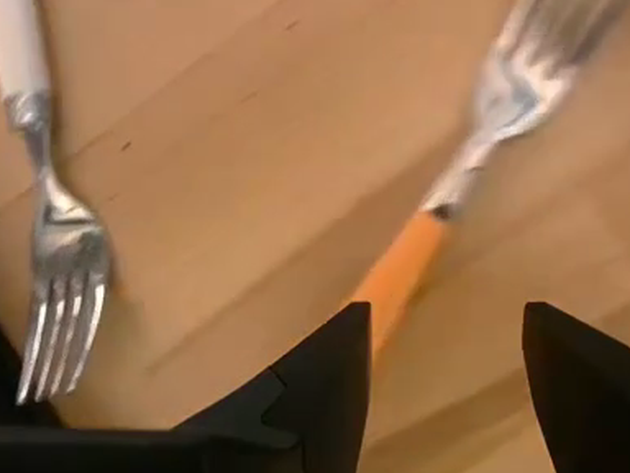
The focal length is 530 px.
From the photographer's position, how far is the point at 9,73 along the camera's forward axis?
0.183m

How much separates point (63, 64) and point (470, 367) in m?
0.157

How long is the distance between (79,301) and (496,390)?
0.426 ft

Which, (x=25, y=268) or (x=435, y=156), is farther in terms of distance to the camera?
(x=25, y=268)

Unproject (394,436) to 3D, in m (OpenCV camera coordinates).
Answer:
(0.024, 0.058, 0.154)

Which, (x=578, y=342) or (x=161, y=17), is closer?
(x=578, y=342)

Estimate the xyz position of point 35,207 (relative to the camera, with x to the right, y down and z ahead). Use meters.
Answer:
(-0.087, -0.009, 0.182)

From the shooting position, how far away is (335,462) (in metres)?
0.073

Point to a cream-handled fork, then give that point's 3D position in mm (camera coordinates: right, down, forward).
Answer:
[40,143], at (-85, -29, 180)

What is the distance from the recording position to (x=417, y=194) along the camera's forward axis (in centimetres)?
15.3

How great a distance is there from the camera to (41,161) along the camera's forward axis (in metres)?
0.181

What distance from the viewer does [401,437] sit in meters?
0.153

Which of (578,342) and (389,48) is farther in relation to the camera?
(389,48)

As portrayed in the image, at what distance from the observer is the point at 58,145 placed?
0.180 m

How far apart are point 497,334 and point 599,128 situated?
0.216ft

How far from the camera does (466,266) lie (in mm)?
149

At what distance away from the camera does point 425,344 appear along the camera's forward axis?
5.98 inches

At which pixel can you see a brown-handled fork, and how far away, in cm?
[432, 234], 15.0 cm

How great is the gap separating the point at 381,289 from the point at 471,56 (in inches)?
2.88
